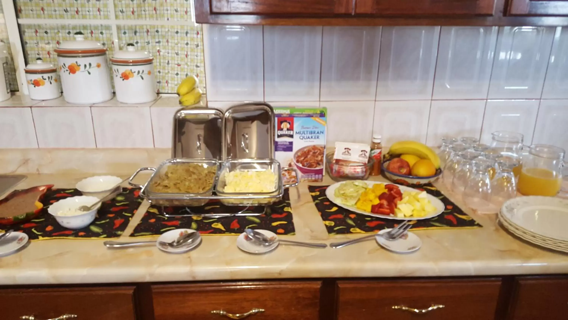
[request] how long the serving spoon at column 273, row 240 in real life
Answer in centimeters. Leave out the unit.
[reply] 21
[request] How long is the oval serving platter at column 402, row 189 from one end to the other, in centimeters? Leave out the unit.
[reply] 35
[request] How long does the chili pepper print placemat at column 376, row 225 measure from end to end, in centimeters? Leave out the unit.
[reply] 45
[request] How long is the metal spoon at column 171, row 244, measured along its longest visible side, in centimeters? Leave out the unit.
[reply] 24
